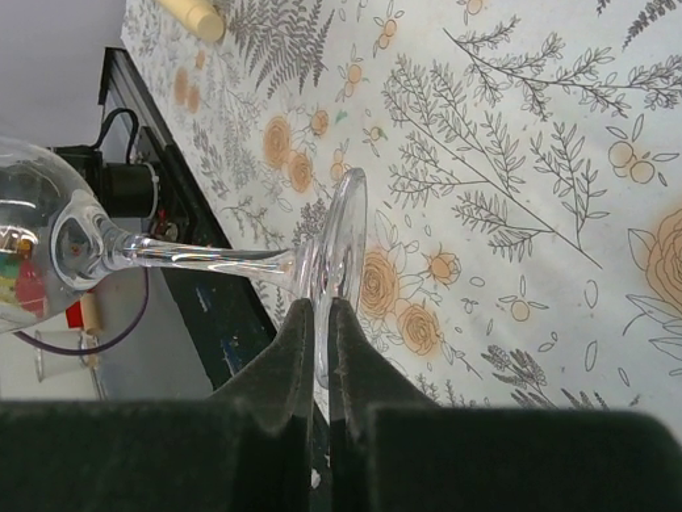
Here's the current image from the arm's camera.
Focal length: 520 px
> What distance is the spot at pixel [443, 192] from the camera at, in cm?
I'd say 26.2 cm.
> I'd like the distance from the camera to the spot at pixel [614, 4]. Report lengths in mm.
Estimated at 192 mm.
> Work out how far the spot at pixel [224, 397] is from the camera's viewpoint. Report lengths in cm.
That's 7.9 cm.
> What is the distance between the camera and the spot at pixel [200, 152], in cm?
Close to 50.4 cm.
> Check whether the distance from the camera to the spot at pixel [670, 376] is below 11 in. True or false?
true
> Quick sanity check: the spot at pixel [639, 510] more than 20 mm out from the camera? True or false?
true
